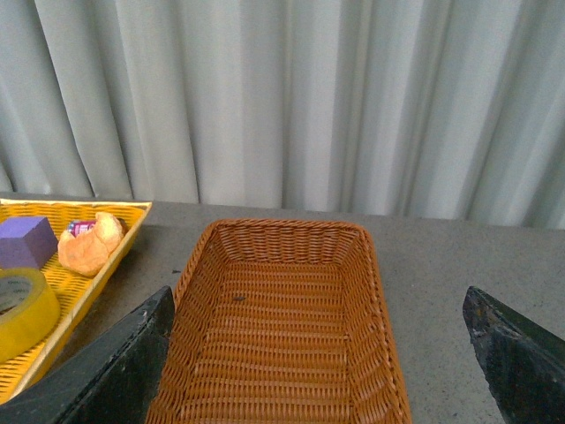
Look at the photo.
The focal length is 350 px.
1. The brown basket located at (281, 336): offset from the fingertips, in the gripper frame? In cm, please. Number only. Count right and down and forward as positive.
[-1.1, 26.2, 21.4]
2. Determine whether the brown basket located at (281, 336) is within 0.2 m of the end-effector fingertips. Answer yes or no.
no
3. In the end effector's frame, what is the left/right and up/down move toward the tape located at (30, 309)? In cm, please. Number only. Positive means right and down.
[-30.1, 22.5]
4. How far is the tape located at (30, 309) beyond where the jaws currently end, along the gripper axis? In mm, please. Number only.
217
